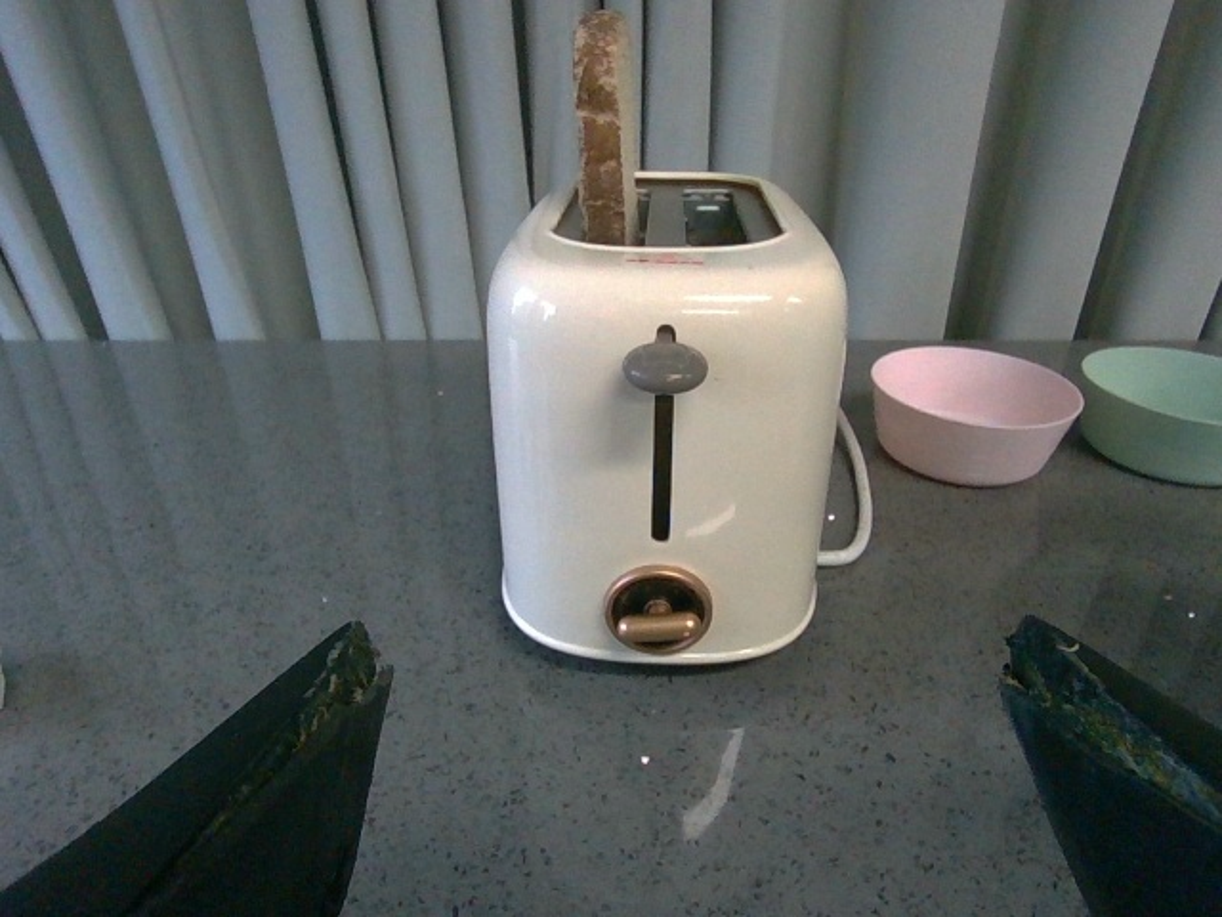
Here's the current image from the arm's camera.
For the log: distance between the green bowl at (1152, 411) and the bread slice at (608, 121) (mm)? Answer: 344mm.
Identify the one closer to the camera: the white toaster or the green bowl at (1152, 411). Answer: The white toaster.
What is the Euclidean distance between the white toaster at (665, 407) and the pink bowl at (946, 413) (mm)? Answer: 325mm.
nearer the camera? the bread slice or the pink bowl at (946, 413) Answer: The bread slice.
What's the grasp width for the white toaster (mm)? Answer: 118mm.
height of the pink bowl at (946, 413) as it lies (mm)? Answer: 47mm.
